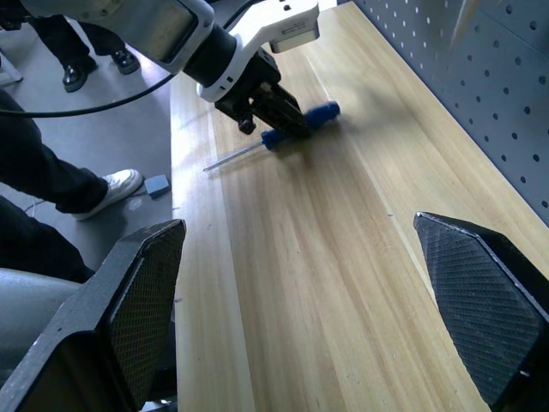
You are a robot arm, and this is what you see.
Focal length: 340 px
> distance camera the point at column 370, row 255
0.261 meters.
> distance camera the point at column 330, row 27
0.467 meters.
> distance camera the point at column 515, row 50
0.235 meters.
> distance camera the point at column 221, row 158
0.363 meters.
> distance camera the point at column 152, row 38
0.247 meters.
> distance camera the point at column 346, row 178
0.309 meters.
